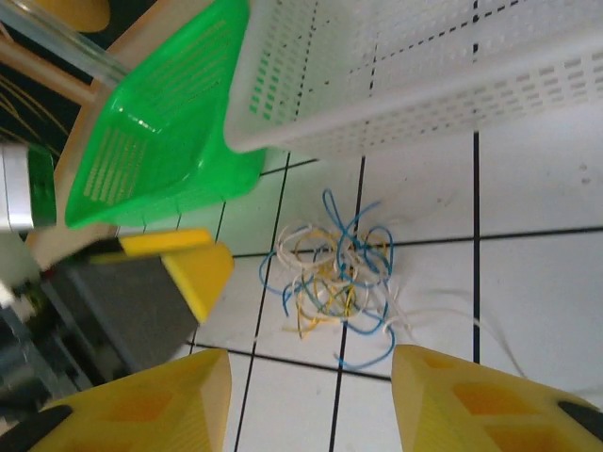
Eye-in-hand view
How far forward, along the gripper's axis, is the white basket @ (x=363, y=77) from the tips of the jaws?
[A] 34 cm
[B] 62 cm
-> A
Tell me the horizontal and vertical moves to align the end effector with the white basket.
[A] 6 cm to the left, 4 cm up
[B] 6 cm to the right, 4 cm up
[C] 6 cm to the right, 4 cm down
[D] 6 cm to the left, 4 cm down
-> B
